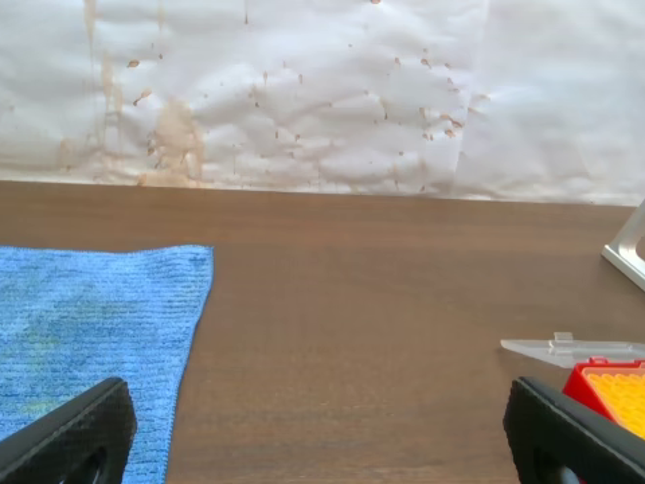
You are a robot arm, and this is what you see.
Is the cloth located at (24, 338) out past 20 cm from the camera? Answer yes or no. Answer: Yes
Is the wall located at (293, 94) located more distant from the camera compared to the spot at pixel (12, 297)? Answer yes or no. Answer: Yes
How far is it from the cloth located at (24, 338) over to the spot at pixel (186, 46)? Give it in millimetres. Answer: 376
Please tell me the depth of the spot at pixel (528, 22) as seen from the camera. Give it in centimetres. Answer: 55.4
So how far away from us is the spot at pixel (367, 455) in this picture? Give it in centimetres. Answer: 27.2
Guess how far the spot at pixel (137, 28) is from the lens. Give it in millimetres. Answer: 510
